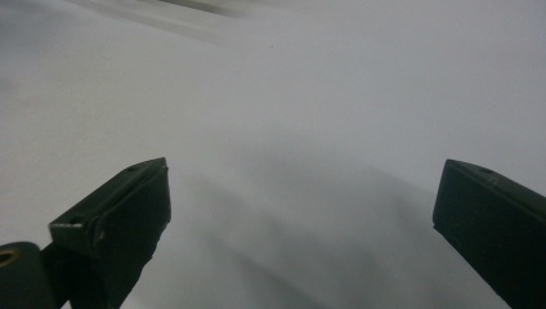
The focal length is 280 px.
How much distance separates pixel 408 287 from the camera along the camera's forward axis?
0.11 m

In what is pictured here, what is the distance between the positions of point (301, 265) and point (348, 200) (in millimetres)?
38

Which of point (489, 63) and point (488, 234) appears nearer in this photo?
point (488, 234)

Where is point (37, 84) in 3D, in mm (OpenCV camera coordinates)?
(-180, -54, 213)

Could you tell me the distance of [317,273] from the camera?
0.12 m

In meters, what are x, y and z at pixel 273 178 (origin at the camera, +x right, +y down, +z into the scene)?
(0.001, 0.013, 0.147)

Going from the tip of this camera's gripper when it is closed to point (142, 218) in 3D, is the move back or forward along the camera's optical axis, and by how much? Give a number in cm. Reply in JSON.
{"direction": "back", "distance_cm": 4.0}

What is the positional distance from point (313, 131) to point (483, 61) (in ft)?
0.41

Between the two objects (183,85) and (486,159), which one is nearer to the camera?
(486,159)

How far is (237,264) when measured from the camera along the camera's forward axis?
4.88 inches

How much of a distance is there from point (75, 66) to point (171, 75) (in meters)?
0.09

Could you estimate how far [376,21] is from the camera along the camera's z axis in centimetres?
21.8

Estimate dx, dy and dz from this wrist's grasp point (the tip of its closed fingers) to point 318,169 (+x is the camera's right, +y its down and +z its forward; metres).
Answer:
(0.015, 0.001, 0.035)

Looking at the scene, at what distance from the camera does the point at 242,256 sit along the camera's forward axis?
125 millimetres

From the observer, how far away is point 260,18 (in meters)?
0.23

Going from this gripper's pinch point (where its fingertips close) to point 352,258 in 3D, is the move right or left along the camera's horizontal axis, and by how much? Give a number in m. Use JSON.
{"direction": "right", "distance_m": 0.026}

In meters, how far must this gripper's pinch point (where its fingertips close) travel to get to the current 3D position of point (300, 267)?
0.04

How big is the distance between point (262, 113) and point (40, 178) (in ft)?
0.44

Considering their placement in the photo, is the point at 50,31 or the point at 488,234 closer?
the point at 488,234

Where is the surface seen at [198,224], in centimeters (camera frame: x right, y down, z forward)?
(-3.6, 3.4, 13.6)

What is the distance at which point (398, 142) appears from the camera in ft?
0.50

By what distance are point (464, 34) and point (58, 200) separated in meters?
0.28

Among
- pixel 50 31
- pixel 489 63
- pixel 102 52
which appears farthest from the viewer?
pixel 50 31

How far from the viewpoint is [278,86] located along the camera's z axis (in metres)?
0.19

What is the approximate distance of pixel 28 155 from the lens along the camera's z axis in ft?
0.57

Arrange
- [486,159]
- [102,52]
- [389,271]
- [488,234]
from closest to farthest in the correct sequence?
[488,234]
[389,271]
[486,159]
[102,52]

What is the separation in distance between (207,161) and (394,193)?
0.325 ft
